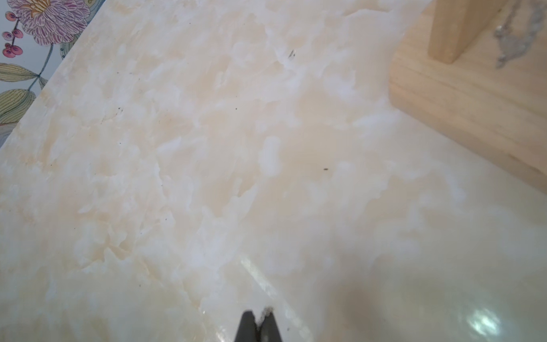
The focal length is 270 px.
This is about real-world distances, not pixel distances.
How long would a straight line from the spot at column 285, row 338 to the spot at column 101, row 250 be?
15.8cm
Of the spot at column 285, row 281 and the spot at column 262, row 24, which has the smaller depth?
The spot at column 285, row 281
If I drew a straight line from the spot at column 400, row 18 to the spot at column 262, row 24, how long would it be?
9.8cm
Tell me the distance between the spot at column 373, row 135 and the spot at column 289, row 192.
5.4cm
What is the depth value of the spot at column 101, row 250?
19.9cm
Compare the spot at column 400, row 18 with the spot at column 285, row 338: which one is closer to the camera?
The spot at column 285, row 338
